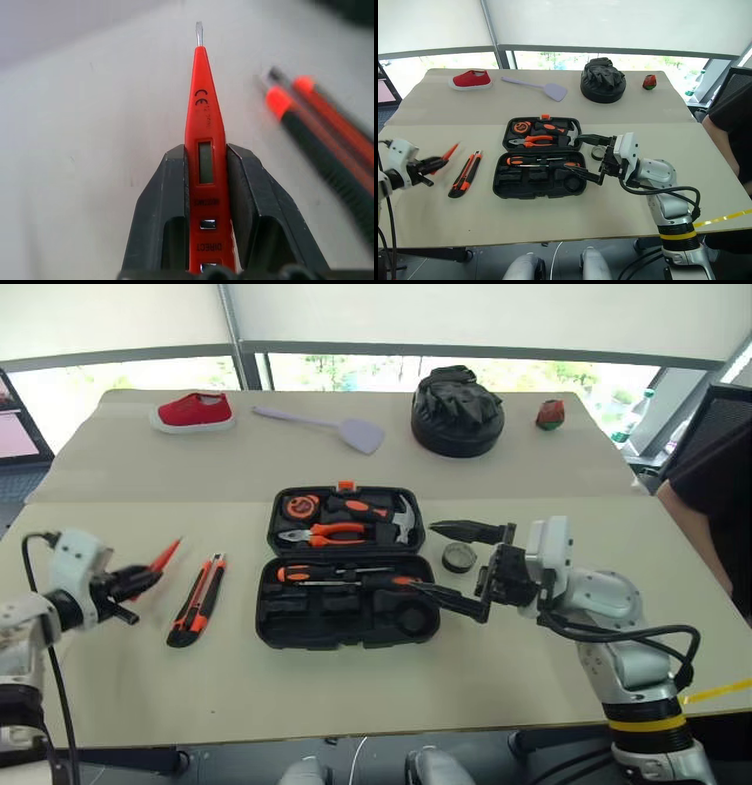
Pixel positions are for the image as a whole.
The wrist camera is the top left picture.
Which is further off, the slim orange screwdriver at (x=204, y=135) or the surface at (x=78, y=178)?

The surface at (x=78, y=178).

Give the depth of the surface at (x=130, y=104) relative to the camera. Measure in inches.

6 inches.

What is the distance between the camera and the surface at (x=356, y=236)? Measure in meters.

0.10 meters.

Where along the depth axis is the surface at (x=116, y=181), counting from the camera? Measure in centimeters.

12 centimeters.

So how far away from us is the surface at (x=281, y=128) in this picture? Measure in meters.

0.13 meters.

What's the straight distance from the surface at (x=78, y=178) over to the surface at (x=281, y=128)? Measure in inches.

5 inches.

